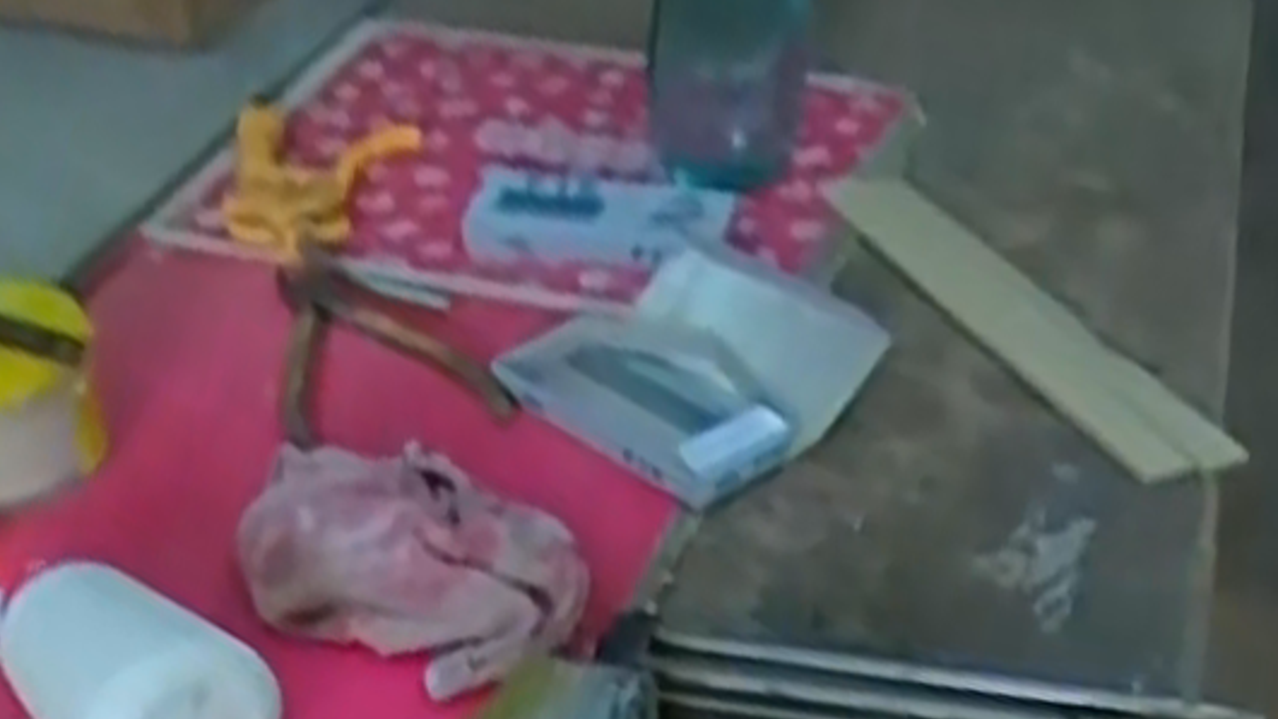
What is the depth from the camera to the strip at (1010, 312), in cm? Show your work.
Opposite edges: (835, 182), (1205, 474)
Physical span across the line of sight ≈ 21.4 cm
Span in pixels = sqrt((1205 - 835)^2 + (474 - 182)^2) = 471 px
Focal length ≈ 1750 px
Depth = focal length * physical span / span in pixels = 1750 * 21.4 / 471 = 79.5 cm
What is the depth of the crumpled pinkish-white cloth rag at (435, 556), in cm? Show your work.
Opposite edges: (260, 491), (565, 644)
Physical span across the line of sight ≈ 12.4 cm
Span in pixels = sqrt((565 - 260)^2 + (644 - 491)^2) = 341 px
Depth = focal length * physical span / span in pixels = 1750 * 12.4 / 341 = 63.6 cm
